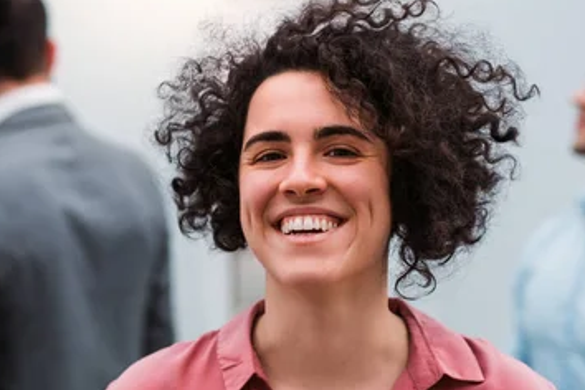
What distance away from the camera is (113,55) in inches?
119

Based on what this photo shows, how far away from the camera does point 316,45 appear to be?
1.35m

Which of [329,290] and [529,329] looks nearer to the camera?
[329,290]

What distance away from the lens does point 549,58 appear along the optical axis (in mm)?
3031

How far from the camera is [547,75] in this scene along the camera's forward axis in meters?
3.04

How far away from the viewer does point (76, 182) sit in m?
2.27

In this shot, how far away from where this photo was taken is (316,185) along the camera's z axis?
127 cm

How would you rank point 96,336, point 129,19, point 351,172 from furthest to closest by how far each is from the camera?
point 129,19
point 96,336
point 351,172

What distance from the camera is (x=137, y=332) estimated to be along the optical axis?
2402mm

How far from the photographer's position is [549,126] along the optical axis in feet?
10.0

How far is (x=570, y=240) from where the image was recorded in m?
2.66

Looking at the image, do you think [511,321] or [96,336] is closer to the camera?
[96,336]

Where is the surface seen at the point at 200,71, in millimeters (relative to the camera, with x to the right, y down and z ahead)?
(-114, -153, 1495)

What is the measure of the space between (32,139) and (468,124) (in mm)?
1095

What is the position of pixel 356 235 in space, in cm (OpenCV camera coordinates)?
(7, 4, 129)

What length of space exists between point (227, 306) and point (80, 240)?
1279mm

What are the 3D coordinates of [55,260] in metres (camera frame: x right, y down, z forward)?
(-0.43, 0.12, 2.18)

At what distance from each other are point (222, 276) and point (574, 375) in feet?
4.11

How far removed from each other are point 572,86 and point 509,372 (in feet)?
5.59

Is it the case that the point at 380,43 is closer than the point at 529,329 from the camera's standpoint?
Yes

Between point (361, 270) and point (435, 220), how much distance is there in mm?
122

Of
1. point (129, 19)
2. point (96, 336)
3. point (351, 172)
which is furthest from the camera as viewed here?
point (129, 19)

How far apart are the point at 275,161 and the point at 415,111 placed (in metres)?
0.17
